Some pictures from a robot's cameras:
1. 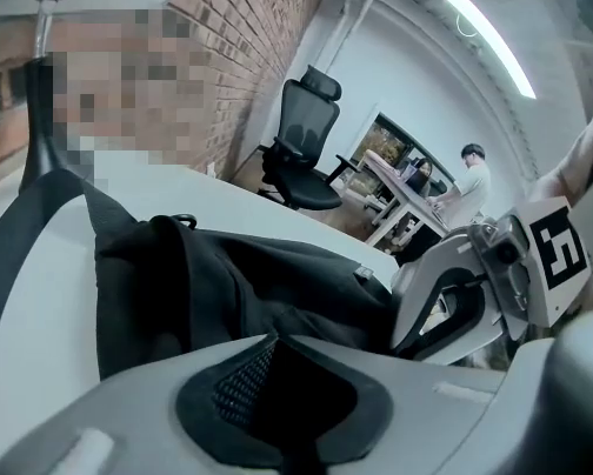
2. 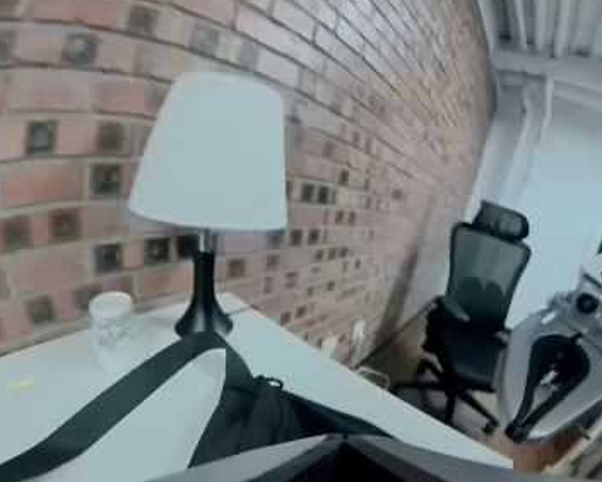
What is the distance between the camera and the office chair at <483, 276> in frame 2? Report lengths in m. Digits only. 1.23
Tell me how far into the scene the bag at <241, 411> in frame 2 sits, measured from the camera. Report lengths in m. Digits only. 0.23
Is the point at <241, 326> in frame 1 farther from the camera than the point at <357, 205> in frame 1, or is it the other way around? point at <357, 205> in frame 1
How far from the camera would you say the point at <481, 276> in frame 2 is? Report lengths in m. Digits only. 1.23
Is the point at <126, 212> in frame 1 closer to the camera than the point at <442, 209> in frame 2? Yes
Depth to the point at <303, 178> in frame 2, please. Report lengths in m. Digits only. 0.65
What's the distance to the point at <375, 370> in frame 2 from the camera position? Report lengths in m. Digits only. 1.41
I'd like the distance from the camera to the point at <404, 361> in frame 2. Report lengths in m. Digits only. 1.55
